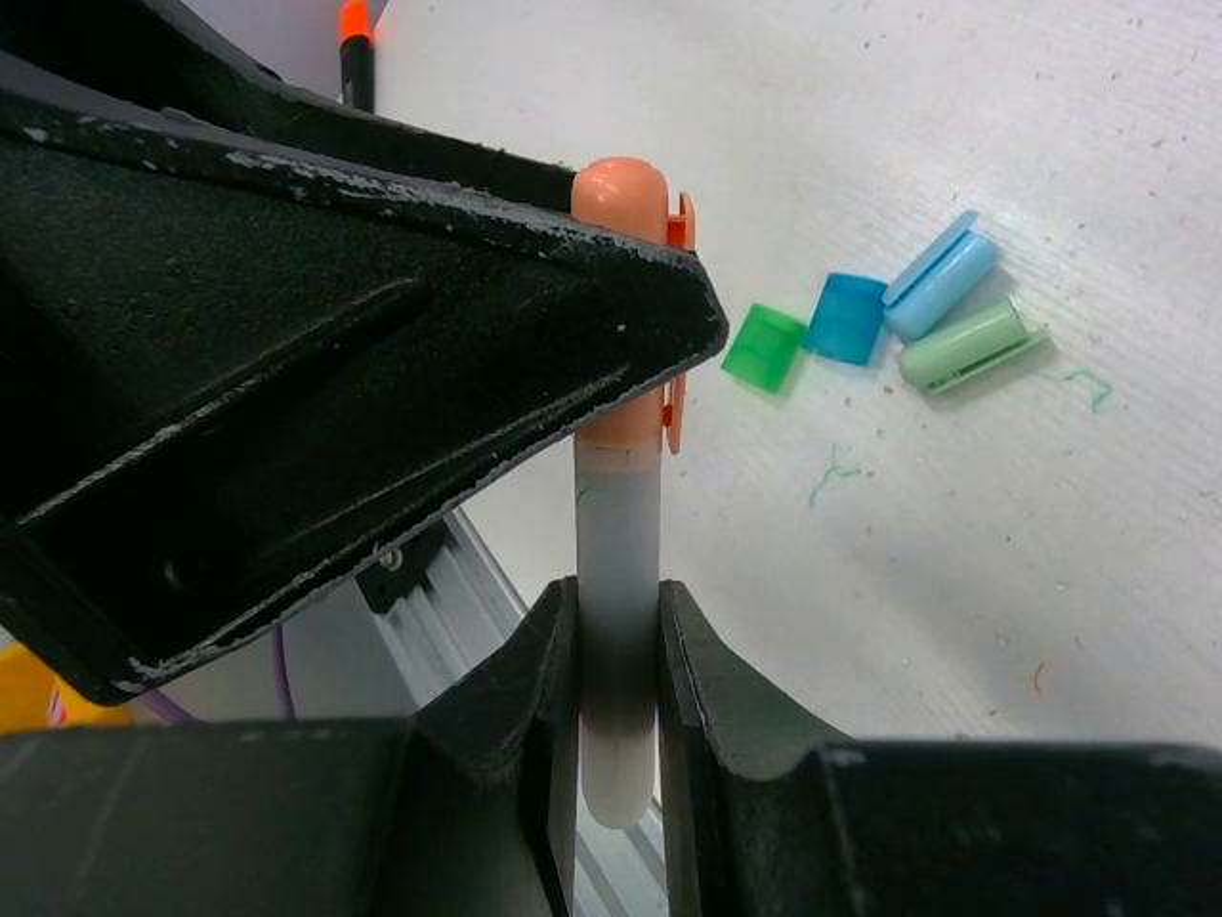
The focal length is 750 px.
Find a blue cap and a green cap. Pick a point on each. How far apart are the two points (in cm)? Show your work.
Blue cap: at (961, 256), depth ≈ 24.7 cm
Green cap: at (766, 344), depth ≈ 29.8 cm
Offset in the image plane ≈ 5.9 cm
Depth offset = 29.8 - 24.7 = 5.1 cm
Distance = sqrt(offset in the image plane^2 + depth offset^2) = sqrt(5.9^2 + 5.1^2) = 7.8 cm
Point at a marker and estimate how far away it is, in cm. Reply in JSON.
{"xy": [621, 195], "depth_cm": 10.3}
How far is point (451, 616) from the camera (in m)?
0.400
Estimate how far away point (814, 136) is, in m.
0.310
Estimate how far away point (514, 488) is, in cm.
38.8
